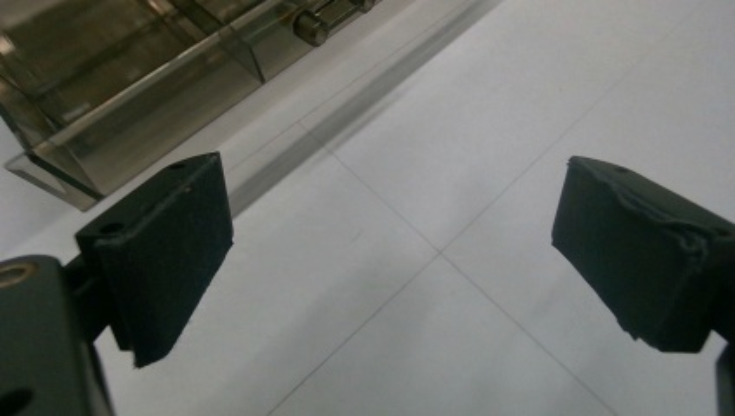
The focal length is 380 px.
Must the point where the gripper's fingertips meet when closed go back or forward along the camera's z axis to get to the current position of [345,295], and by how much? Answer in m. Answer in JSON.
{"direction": "forward", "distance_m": 0.033}

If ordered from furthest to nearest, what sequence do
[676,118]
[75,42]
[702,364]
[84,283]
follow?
[75,42], [676,118], [702,364], [84,283]

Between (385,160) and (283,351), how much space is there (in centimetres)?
8.8

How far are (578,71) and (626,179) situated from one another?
14.2 cm

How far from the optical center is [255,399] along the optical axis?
0.414ft

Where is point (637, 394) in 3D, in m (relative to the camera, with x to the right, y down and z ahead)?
(0.085, 0.059, 0.118)

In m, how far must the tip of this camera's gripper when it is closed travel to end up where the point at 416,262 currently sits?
0.05

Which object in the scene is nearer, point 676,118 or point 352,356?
point 352,356

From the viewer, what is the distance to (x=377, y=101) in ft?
0.60

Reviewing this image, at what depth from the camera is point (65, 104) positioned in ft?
0.64

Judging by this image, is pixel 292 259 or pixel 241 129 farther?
pixel 241 129

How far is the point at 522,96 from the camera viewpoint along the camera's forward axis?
17.9 centimetres

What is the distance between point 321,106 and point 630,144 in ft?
0.46

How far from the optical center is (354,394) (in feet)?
0.41

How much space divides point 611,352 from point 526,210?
0.06 meters

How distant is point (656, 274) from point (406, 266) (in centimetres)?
9.2

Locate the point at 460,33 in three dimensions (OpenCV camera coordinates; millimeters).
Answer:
(50, -94, 201)

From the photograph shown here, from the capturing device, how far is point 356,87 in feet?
0.62

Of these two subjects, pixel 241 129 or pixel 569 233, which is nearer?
pixel 569 233

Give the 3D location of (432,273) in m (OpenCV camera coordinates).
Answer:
(0.024, 0.024, 0.143)

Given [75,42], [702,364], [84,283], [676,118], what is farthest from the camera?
[75,42]

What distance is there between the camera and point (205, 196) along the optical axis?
78 millimetres

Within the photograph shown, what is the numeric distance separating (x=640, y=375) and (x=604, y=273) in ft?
0.25

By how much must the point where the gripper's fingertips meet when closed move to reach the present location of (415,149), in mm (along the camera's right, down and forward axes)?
(17, -22, 61)

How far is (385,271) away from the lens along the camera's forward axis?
144mm

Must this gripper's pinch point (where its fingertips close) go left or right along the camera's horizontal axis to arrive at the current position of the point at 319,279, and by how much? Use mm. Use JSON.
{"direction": "left", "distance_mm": 23}

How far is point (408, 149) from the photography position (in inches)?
6.67
